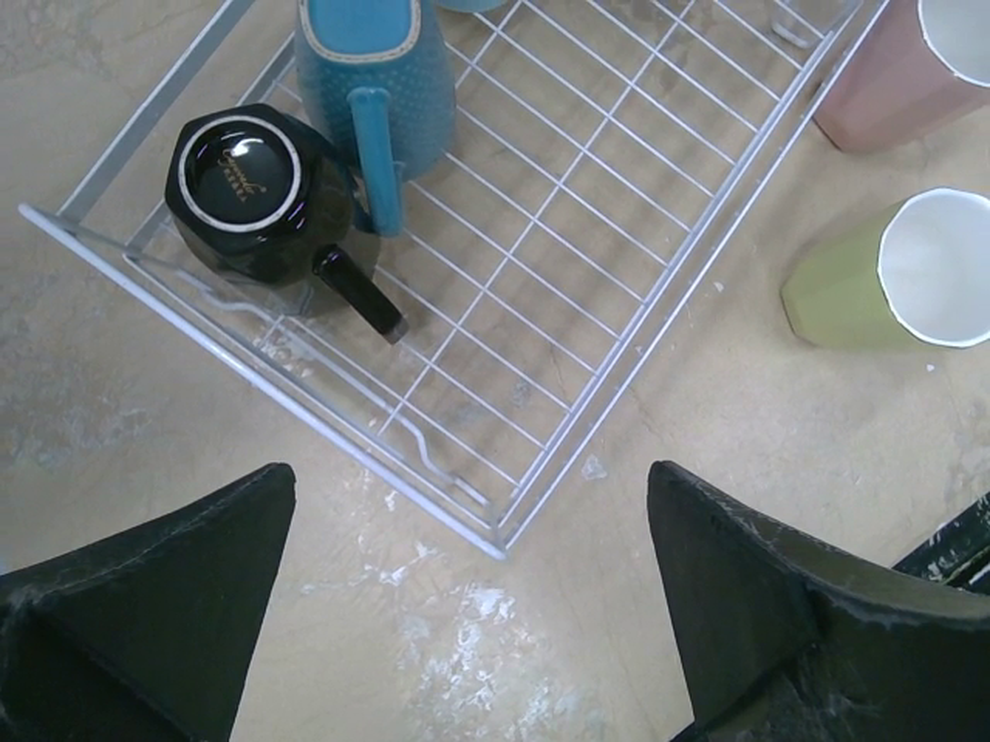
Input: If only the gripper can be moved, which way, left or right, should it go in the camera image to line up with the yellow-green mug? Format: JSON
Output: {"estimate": "right"}
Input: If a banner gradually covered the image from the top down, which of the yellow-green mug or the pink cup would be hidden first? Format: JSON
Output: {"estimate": "the pink cup"}
